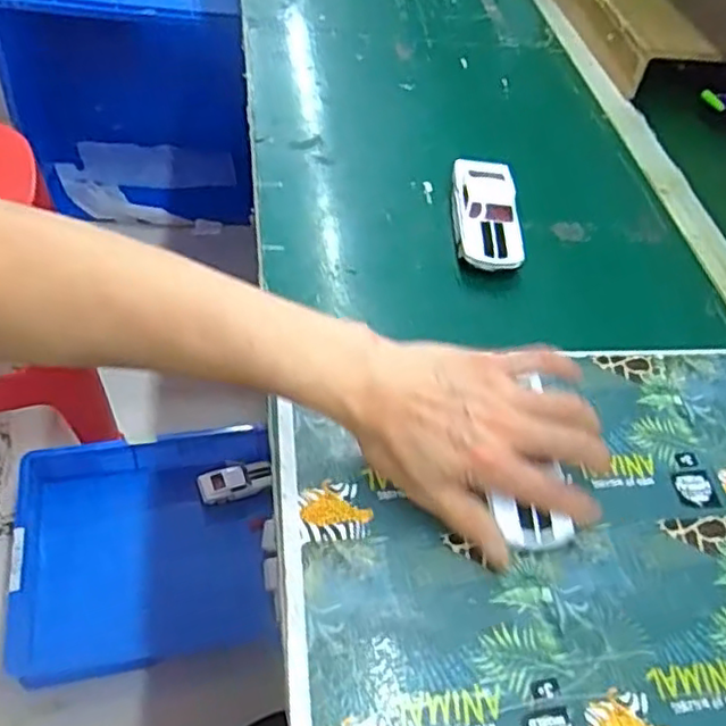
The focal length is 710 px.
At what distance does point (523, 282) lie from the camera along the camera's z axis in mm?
601

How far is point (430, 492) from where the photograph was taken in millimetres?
415

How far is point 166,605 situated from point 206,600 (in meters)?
0.061

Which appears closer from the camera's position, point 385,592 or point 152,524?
point 385,592

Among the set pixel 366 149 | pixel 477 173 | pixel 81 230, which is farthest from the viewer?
pixel 366 149

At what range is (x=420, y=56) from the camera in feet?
2.742

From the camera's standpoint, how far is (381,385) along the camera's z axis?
400 millimetres

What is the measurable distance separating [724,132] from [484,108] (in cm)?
27.3

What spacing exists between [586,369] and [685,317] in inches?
4.89

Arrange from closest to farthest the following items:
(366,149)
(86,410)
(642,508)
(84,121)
(642,508) → (366,149) → (86,410) → (84,121)

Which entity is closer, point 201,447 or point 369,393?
point 369,393

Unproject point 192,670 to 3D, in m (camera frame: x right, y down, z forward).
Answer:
(-0.256, 0.463, 1.067)

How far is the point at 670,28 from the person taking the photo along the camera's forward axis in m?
0.828

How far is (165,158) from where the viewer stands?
1.908 meters

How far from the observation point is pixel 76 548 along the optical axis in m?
1.170

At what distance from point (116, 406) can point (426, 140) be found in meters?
0.730

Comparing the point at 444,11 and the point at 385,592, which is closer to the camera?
the point at 385,592

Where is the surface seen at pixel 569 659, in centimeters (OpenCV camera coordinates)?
(11.6, 16.6, 38.9)

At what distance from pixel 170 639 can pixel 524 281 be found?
81.2 centimetres

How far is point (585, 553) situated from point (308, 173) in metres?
0.419

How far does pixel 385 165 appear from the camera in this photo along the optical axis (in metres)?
0.693

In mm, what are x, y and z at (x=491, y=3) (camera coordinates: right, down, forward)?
(174, -485, 962)

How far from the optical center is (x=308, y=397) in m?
0.395
